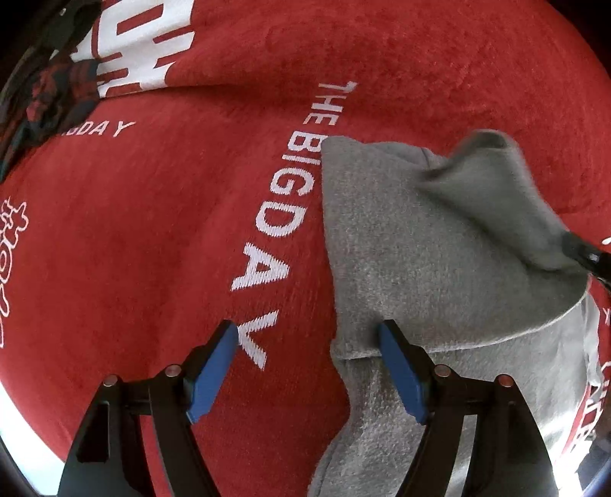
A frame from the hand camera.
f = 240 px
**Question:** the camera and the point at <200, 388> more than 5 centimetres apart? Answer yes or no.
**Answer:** Yes

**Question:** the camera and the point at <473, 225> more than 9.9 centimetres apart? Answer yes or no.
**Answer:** Yes

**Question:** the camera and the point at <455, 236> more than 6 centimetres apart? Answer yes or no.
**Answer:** Yes

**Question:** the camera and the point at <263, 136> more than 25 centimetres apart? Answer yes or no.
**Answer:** No

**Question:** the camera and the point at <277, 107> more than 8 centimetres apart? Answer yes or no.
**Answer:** Yes

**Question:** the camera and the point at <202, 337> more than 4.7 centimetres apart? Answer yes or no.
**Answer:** Yes

